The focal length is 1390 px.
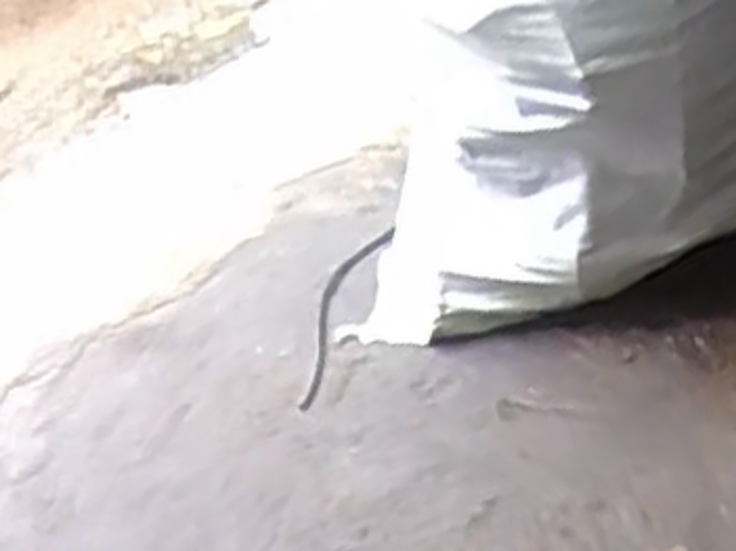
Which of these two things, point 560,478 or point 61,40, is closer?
point 560,478

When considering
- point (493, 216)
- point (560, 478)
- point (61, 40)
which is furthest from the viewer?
point (61, 40)

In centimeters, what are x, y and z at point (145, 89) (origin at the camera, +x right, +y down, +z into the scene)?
(-40.7, -34.0, 256.1)

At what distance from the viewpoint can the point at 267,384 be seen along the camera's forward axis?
148.6 cm

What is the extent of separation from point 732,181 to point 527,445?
0.35 meters

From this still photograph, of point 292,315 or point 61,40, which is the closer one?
point 292,315

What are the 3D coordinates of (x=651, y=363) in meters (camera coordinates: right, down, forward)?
(0.301, 0.094, 1.493)

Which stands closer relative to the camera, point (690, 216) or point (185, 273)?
point (690, 216)

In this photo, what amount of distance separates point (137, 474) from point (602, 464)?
468 mm

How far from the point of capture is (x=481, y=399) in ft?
4.83

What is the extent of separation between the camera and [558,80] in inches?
52.01

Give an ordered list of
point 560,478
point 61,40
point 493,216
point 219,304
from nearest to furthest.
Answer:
point 560,478
point 493,216
point 219,304
point 61,40

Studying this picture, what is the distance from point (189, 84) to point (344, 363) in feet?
3.85

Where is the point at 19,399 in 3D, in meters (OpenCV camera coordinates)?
(-0.383, 0.136, 1.514)

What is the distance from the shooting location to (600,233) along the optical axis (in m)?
1.44

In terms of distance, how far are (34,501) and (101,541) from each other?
90 mm

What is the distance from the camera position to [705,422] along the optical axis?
1.45 meters

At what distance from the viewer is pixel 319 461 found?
4.538ft

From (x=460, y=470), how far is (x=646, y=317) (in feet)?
1.02

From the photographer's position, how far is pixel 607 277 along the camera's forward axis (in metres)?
1.48

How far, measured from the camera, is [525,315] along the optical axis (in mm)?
1497

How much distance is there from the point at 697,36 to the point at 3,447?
0.82m

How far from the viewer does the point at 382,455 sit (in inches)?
53.28
